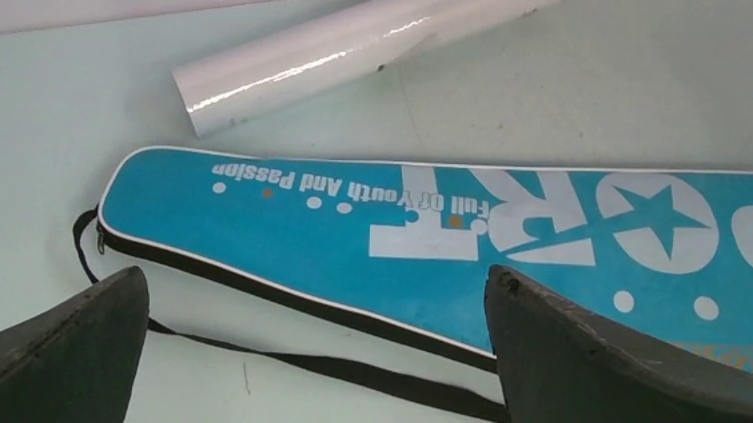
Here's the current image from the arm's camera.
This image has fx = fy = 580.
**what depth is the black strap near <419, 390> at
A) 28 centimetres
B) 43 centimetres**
B

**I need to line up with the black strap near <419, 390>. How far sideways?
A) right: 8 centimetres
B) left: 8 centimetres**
A

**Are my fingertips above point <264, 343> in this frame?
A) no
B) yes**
B

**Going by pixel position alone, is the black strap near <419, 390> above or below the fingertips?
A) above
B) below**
B

